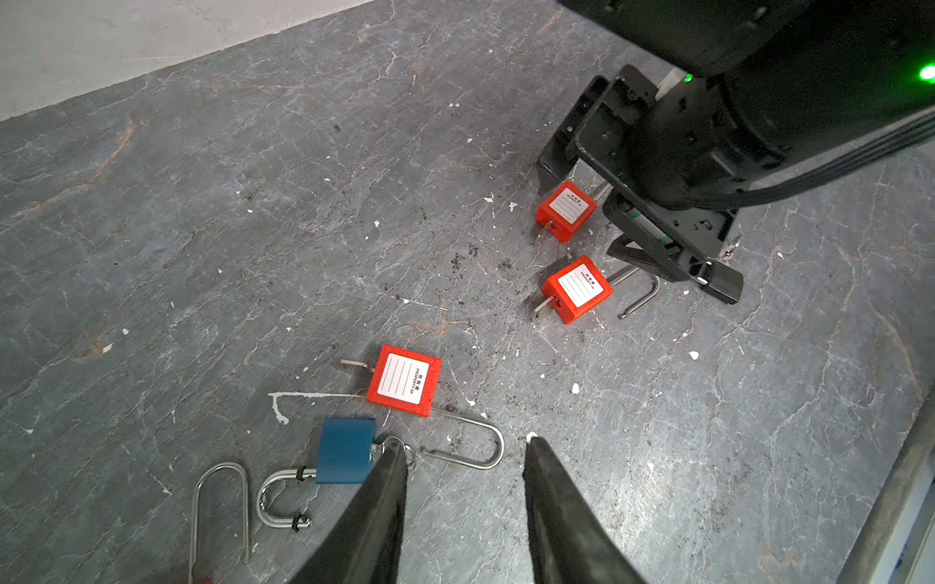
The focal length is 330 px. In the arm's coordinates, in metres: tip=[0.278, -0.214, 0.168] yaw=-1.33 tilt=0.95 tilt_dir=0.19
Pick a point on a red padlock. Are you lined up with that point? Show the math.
Red padlock: at (566, 209)
Where the gripper would land if lowered straight down: (448, 463)
Error right in the image: about 0.105 m
Error up in the image: about 0.194 m
Image right, in the arm's axes = (cos(yaw), sin(yaw)) = (cos(-1.33), sin(-1.33)) = (0.238, -0.971)
Image up, in the arm's axes = (-sin(yaw), cos(yaw)) = (0.971, 0.238)
Move = error right * image right + error up * image up = 0.105 * (0.238, -0.971) + 0.194 * (0.971, 0.238) = (0.213, -0.056) m
Goal = tip + move = (0.278, -0.214) + (0.213, -0.056) = (0.491, -0.270) m
Length of the move = sqrt(0.213^2 + (-0.056)^2) = 0.220 m
Lined up (within 0.02 m)? 0.220 >= 0.02, so no
